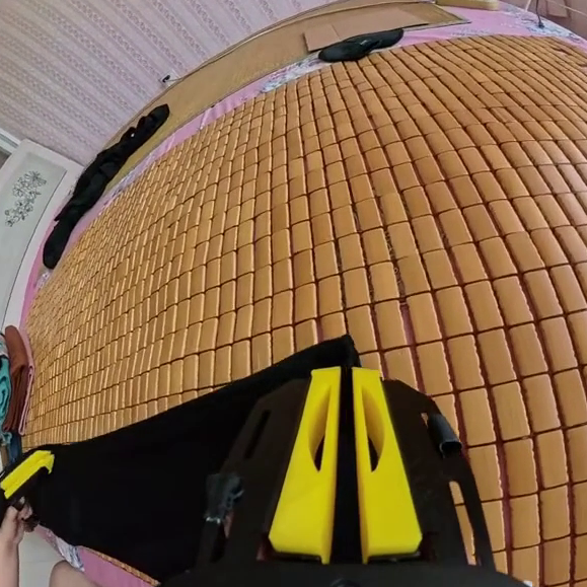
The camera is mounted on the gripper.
How far does the camera sit from the spot at pixel column 106, row 377? -> around 0.389 meters
Distance of the spot at pixel column 394, row 117 from the lens? -> around 0.308 meters
What depth would a depth sensor at the camera report for the spot at pixel column 192, row 224? -> around 0.400 meters
what depth is the spot at pixel column 318, row 307 at -> around 0.238 meters
Quick one: depth of the spot at pixel column 423, row 352? -> around 0.178 meters
depth check: the spot at pixel column 142, row 349 vs the spot at pixel column 462, row 579, which is farther -> the spot at pixel column 142, row 349
